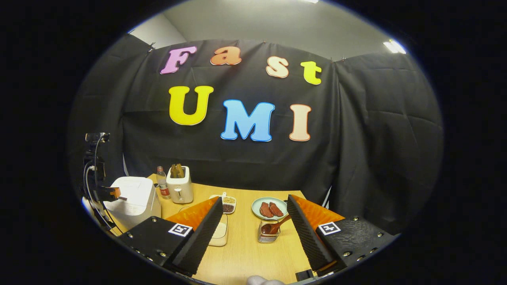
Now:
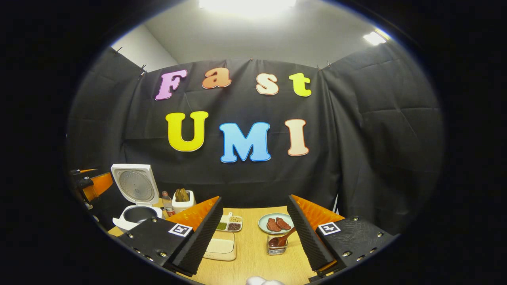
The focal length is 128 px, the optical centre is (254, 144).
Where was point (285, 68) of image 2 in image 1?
[298, 54]
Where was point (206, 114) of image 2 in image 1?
[211, 89]
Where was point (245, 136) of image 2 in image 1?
[249, 114]
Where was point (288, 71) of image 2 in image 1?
[301, 57]
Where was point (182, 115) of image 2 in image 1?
[186, 89]
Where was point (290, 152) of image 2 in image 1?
[291, 136]
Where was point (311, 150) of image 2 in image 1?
[312, 138]
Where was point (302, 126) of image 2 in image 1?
[307, 112]
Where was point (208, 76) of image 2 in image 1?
[218, 54]
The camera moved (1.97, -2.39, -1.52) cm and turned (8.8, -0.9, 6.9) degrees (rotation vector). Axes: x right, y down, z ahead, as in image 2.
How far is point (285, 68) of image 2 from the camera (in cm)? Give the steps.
Same point in image 1: (298, 54)
Lens distortion: too large to triangulate
Estimated depth ≈ 100.9 cm
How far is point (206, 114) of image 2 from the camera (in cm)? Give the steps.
Same point in image 1: (211, 89)
Lens distortion: too large to triangulate
Estimated depth ≈ 85.0 cm
